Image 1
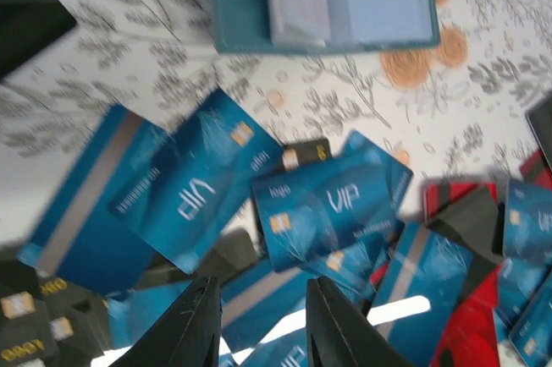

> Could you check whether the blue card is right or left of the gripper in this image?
right
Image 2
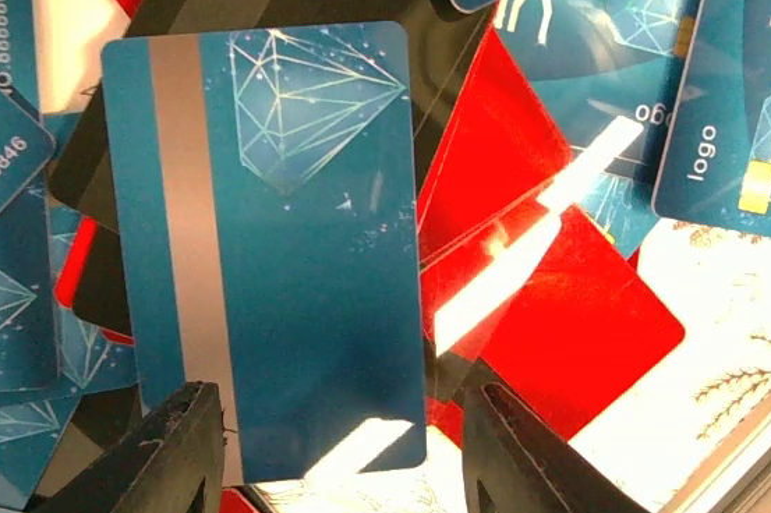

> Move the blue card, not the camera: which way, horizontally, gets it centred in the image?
right
